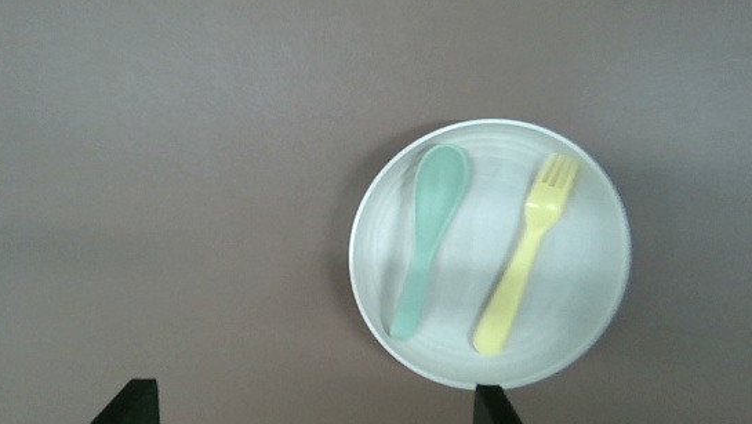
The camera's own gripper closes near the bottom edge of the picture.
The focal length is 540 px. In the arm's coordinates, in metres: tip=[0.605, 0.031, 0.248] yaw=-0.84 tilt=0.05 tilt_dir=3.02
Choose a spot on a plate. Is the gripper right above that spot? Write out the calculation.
Plate: pixel (577, 278)
Going straight down, the gripper lands at: (348, 259)
Offset right in the picture ≈ 0.172 m
Offset up in the picture ≈ -0.020 m
Picture right, in the arm's axes = (cos(yaw), sin(yaw)) = (cos(-0.84), sin(-0.84)) = (0.667, -0.745)
Picture up, in the arm's axes = (-sin(yaw), cos(yaw)) = (0.745, 0.667)
Move = offset right * picture right + offset up * picture up = 0.172 * (0.667, -0.745) + (-0.020) * (0.745, 0.667) = (0.100, -0.141) m
Goal = tip + move = (0.605, 0.031) + (0.100, -0.141) = (0.705, -0.110) m
Distance to move = sqrt(0.100^2 + (-0.141)^2) = 0.173 m
Lined up (within 0.02 m)? 0.173 >= 0.02, so no
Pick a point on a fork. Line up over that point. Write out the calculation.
Fork: pixel (553, 184)
Going straight down, the gripper lands at: (348, 259)
Offset right in the picture ≈ 0.151 m
Offset up in the picture ≈ 0.051 m
Picture right, in the arm's axes = (cos(yaw), sin(yaw)) = (cos(-0.84), sin(-0.84)) = (0.667, -0.745)
Picture up, in the arm's axes = (-sin(yaw), cos(yaw)) = (0.745, 0.667)
Move = offset right * picture right + offset up * picture up = 0.151 * (0.667, -0.745) + 0.051 * (0.745, 0.667) = (0.139, -0.078) m
Goal = tip + move = (0.605, 0.031) + (0.139, -0.078) = (0.744, -0.047) m
Distance to move = sqrt(0.139^2 + (-0.078)^2) = 0.159 m
Already lined up (within 0.02 m)? 0.159 >= 0.02, so no
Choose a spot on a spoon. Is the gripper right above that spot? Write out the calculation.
Spoon: pixel (443, 171)
Going straight down, the gripper lands at: (348, 259)
Offset right in the picture ≈ 0.070 m
Offset up in the picture ≈ 0.062 m
Picture right, in the arm's axes = (cos(yaw), sin(yaw)) = (cos(-0.84), sin(-0.84)) = (0.667, -0.745)
Picture up, in the arm's axes = (-sin(yaw), cos(yaw)) = (0.745, 0.667)
Move = offset right * picture right + offset up * picture up = 0.070 * (0.667, -0.745) + 0.062 * (0.745, 0.667) = (0.093, -0.011) m
Goal = tip + move = (0.605, 0.031) + (0.093, -0.011) = (0.698, 0.020) m
Distance to move = sqrt(0.093^2 + (-0.011)^2) = 0.094 m
Lined up (within 0.02 m)? 0.094 >= 0.02, so no
